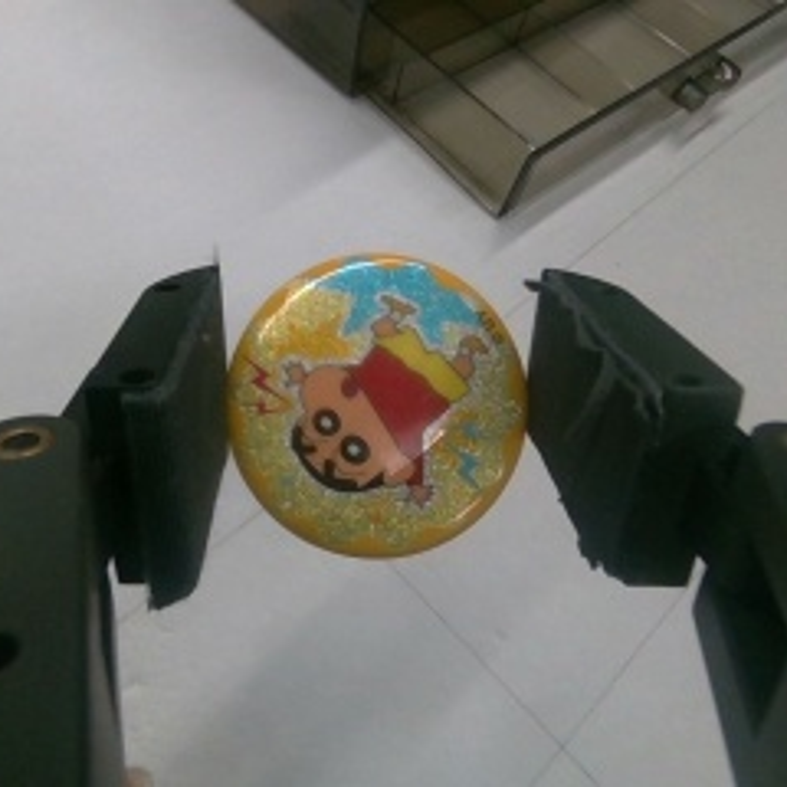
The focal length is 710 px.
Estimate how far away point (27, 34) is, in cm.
27.8
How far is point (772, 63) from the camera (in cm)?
32.8
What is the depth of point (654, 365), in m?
0.080
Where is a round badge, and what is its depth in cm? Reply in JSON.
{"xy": [375, 372], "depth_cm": 9.3}
